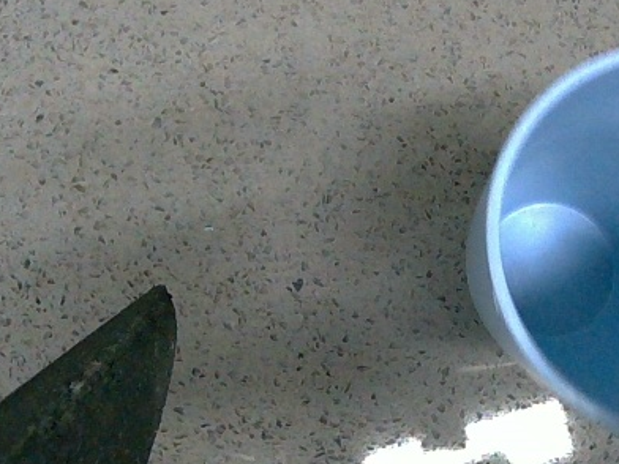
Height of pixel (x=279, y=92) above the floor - 0.0 centimetres
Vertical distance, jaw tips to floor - 11.5 centimetres
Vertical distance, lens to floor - 21.7 centimetres
